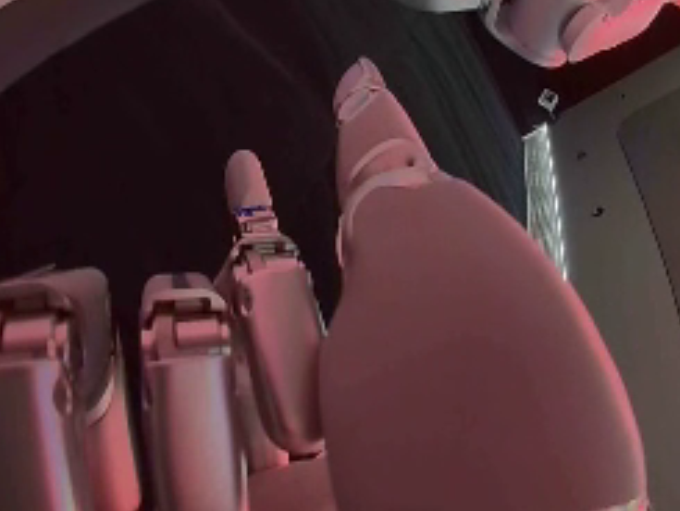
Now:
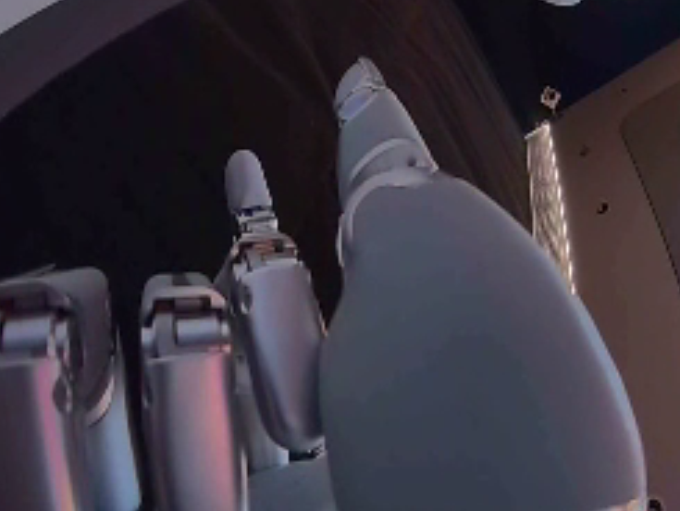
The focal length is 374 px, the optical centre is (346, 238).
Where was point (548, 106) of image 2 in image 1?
[546, 109]
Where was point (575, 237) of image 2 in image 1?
[571, 240]
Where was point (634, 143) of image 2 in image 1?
[631, 148]
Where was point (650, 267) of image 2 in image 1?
[644, 272]
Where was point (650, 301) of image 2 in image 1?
[643, 305]
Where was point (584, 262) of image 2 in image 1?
[579, 265]
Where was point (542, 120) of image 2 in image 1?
[540, 122]
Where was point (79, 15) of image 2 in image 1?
out of view
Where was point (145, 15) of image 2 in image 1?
out of view
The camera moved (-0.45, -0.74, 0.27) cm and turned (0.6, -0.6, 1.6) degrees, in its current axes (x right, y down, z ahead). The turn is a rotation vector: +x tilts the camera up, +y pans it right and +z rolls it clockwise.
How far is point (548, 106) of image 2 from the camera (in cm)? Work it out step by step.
In image 1: (546, 109)
Lens distortion: too large to triangulate
Estimated depth ≈ 270.8 cm
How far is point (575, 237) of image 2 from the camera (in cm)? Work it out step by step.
In image 1: (571, 240)
Lens distortion: too large to triangulate
Estimated depth ≈ 190.6 cm
